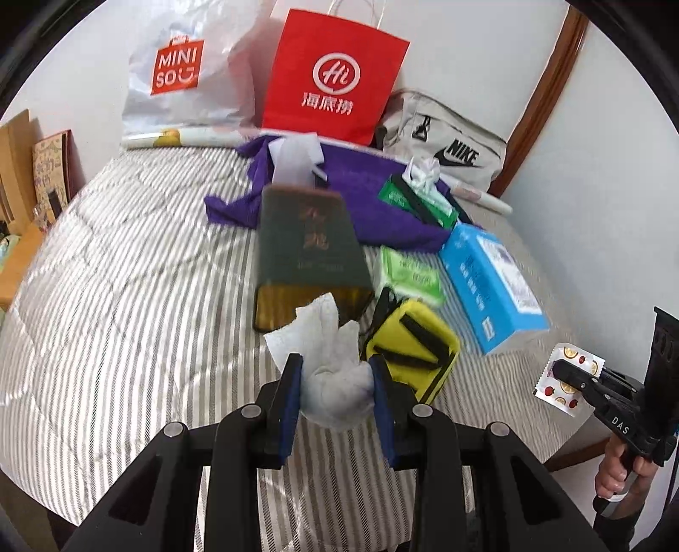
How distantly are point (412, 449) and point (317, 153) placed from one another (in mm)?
388

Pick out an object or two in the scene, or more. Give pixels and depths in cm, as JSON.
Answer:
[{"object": "crumpled white tissue", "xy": [327, 340], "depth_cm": 11.6}, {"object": "dark green tissue pack", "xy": [310, 246], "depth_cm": 17.9}, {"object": "striped bed", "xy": [127, 297], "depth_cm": 16.9}, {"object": "green wipes pack", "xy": [442, 219], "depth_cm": 38.0}, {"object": "yellow pouch", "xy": [412, 353], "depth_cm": 20.6}, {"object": "red paper bag", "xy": [336, 76], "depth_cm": 37.4}]

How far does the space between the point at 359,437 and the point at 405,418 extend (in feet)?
0.368

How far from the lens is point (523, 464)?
0.143 feet

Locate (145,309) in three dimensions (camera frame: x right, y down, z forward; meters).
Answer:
(-0.158, 0.024, 0.169)

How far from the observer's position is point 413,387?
0.610ft

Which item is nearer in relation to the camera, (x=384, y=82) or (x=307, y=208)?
(x=307, y=208)

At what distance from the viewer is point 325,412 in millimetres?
94

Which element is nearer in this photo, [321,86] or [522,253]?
[321,86]

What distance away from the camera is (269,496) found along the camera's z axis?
116 mm

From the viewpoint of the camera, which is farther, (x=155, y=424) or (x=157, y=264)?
(x=157, y=264)

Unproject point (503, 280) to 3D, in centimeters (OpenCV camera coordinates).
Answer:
(18.1, 0.2, 24.9)

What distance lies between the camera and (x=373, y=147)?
0.562 meters

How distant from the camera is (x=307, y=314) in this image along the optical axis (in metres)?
0.127

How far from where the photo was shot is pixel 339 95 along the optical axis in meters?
0.406

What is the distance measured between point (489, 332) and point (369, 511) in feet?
0.686

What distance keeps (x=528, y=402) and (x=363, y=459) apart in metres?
0.226

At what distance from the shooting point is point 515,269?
280 millimetres
